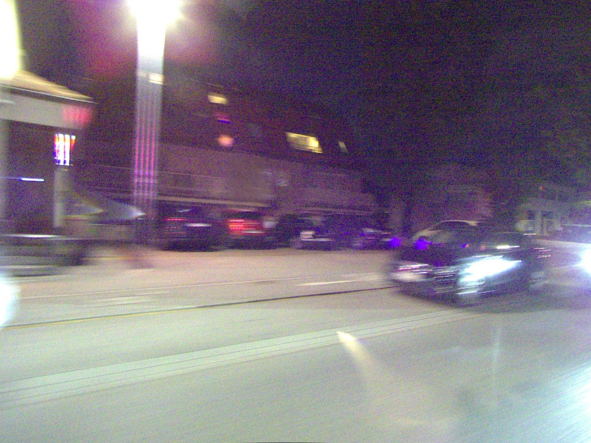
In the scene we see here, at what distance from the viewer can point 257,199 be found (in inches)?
844

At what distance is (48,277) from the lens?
724cm

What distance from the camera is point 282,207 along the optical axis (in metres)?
24.0

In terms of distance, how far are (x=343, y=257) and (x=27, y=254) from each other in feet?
28.2

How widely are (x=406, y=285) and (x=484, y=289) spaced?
5.27ft

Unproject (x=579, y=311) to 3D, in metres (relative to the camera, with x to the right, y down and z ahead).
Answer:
(5.05, 1.54, 6.58)

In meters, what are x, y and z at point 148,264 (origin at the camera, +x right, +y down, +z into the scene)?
(-3.63, 1.01, 8.89)

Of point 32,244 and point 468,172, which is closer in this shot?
point 32,244

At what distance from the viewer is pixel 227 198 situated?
66.8ft

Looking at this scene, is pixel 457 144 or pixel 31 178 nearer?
pixel 31 178

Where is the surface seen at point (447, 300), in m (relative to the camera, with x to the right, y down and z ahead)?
(2.90, 1.45, 7.01)

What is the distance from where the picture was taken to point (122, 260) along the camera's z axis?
29.6ft

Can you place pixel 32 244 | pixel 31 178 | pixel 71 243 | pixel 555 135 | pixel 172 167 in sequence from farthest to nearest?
pixel 172 167 > pixel 555 135 > pixel 31 178 > pixel 71 243 > pixel 32 244

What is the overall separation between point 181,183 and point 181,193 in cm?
174

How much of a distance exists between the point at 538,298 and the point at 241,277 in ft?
20.7

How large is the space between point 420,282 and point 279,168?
18049 millimetres

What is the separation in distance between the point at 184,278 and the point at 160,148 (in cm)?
1395

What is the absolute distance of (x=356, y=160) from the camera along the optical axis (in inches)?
1062

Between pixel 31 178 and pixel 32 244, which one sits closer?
pixel 32 244

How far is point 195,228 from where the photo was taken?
12.2 m

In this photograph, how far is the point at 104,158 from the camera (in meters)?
22.3

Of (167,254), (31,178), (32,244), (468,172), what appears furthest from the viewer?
(468,172)

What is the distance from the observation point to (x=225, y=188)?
21829 millimetres
